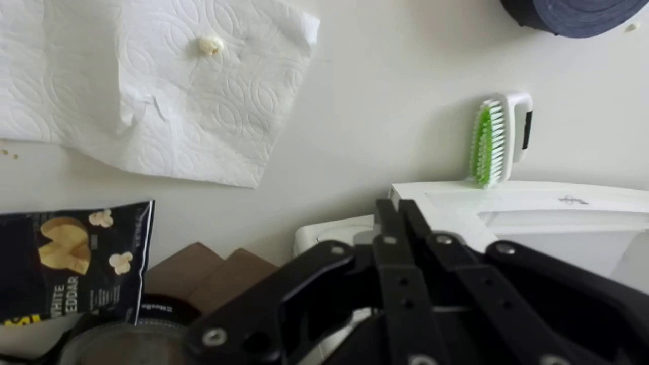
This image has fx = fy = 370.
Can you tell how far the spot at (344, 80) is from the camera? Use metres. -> Around 0.347 metres
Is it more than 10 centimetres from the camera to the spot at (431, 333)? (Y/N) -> N
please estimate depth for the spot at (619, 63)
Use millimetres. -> Around 409 millimetres
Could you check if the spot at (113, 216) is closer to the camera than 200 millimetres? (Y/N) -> N
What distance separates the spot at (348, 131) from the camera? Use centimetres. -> Around 37.6 centimetres
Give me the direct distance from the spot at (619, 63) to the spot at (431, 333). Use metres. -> Around 0.476 metres
